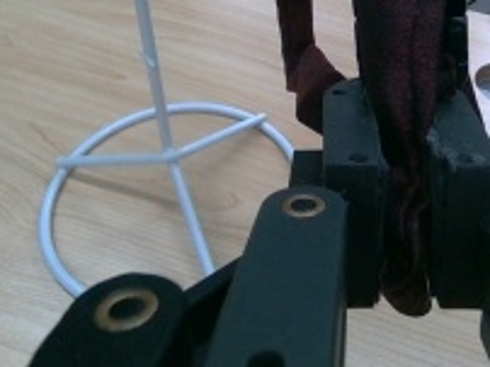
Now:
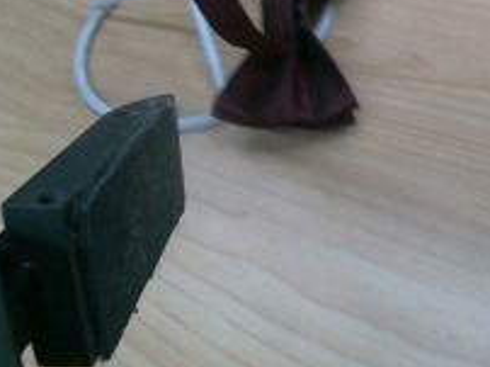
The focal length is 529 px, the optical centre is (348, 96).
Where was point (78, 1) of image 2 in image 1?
[35, 152]
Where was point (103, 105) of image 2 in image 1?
[74, 283]
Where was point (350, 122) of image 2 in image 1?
hidden
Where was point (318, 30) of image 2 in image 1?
hidden
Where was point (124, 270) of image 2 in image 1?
on the gripper
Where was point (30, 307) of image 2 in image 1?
on the gripper
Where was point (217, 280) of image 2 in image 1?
out of view
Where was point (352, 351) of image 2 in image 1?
out of view
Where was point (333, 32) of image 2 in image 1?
hidden
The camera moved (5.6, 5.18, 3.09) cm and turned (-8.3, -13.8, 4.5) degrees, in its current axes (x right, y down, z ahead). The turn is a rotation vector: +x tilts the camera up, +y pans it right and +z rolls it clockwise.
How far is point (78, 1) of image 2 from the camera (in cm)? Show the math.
In image 1: (35, 152)
Lens distortion: small
With the camera's turn undone = (35, 152) rotated by (8.3, 13.8, -4.5) degrees = (191, 90)
Disparity in x = 191 − 78 = 113 px
Pixels from centre = 191 − 348 = -157 px
Depth = (focal length × move right − pixels from centre × move ahead) / disparity = (529 × 5.6 − (-157) × 3.09) / 113 = (2962.4 − (-485.13)) / 113 = 3447.53 / 113 = 30.5 cm
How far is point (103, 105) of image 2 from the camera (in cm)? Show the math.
In image 1: (74, 283)
Lens distortion: small
With the camera's turn undone = (74, 283) rotated by (8.3, 13.8, -4.5) degrees = (238, 202)
Disparity in x = 238 − 103 = 135 px
Pixels from centre = 238 − 348 = -110 px
Depth = (focal length × move right − pixels from centre × move ahead) / disparity = (529 × 5.6 − (-110) × 3.09) / 135 = (2962.4 − (-339.9)) / 135 = 3302.3 / 135 = 24.5 cm
